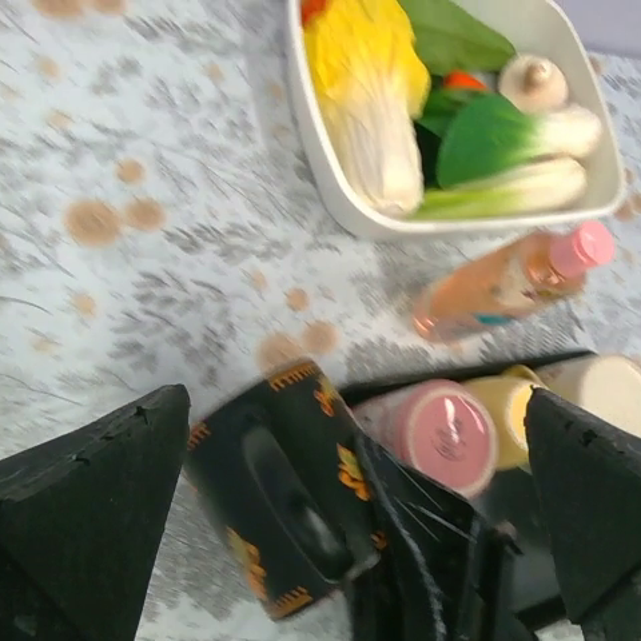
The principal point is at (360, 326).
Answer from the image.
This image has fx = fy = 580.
To reach the peach bottle, what x, y, z offset in millimetres should be added to the fingertip position? Axes are the camera's: x forward, y right, z down.
269, 116, -53
Compute the offset of the yellow cup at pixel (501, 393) from the fingertips (where they meet when closed) in the camera frame, x forward, y right, z down, in millimetres.
305, 113, 34
